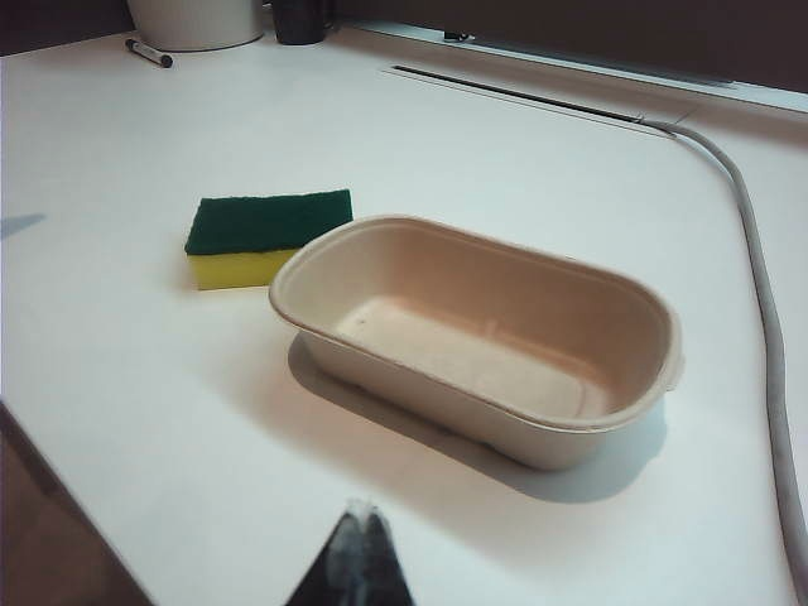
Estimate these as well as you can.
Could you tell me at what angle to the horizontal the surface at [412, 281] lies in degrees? 70
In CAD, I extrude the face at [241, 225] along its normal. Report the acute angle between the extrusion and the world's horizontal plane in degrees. 90
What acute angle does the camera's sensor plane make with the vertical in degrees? 37
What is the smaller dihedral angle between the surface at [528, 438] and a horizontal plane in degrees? 75
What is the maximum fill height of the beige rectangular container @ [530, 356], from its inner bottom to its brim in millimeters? 50
